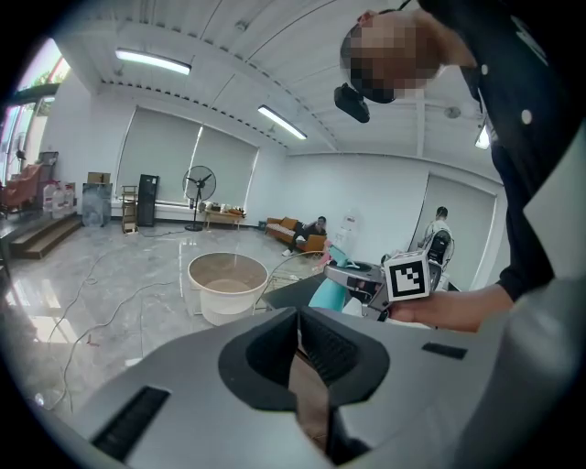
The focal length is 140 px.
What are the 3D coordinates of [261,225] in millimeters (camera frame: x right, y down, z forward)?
(-1093, -310, 4385)

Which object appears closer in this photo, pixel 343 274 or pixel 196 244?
pixel 343 274

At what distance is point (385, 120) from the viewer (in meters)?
1.60

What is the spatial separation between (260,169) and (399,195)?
365.2cm

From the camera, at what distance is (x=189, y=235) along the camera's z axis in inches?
91.51

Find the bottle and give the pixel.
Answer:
(327, 294)

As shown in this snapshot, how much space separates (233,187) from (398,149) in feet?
13.23

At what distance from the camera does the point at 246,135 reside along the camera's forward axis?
314.8 centimetres

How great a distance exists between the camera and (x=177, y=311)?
0.86m

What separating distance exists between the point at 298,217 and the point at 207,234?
2375 mm

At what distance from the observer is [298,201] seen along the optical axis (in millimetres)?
3909

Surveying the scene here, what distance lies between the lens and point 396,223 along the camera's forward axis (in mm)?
2375

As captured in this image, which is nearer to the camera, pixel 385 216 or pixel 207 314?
pixel 207 314

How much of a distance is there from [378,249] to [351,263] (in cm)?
282.0

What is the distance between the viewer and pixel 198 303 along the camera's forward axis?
104.8 cm

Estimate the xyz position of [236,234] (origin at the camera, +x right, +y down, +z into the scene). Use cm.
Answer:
(-142.7, -1.0, 322.1)

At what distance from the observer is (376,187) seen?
8.471ft

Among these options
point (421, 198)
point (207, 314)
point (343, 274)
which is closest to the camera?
point (343, 274)
